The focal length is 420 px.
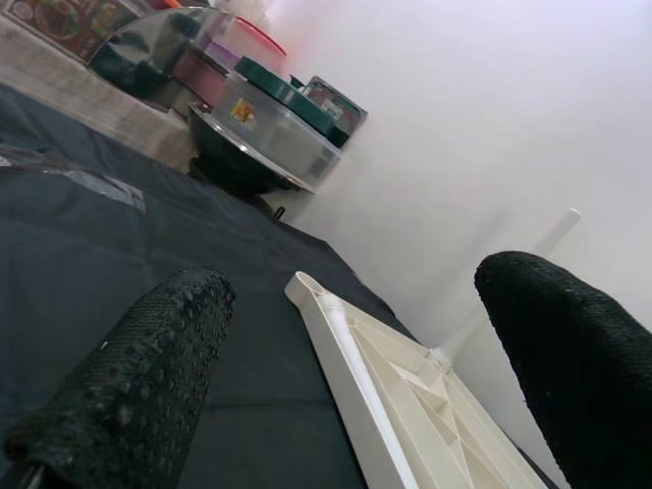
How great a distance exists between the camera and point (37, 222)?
0.379 metres

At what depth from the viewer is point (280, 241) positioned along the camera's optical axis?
86.1 cm

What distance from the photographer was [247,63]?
3.512 feet

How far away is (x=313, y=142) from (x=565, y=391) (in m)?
1.134

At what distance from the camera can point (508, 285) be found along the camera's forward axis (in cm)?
9.1

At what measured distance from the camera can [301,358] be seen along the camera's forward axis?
51.4 centimetres

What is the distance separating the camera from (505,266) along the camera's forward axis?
0.094 m

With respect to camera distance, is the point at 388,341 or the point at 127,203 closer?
the point at 127,203

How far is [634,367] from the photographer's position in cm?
6.1

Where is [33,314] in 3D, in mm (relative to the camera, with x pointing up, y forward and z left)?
(-49, 294, 210)

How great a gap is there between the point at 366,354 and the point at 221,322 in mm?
518

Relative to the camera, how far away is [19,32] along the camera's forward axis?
919 millimetres

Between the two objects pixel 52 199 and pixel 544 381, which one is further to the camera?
pixel 52 199

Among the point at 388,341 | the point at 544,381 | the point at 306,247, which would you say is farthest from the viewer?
the point at 306,247

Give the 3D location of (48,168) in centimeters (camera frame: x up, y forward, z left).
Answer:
(8.9, 47.1, 32.0)

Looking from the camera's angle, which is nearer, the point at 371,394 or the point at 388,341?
the point at 371,394

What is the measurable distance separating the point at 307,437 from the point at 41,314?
248 millimetres

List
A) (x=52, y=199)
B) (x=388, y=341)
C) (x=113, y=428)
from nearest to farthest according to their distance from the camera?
(x=113, y=428)
(x=52, y=199)
(x=388, y=341)

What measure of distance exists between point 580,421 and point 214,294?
74mm

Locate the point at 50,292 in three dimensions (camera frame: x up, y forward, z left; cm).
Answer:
(-3.7, 32.1, 21.6)

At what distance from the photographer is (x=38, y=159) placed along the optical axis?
1.550 ft

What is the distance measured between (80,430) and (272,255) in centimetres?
70.9

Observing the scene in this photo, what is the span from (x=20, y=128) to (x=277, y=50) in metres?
1.071
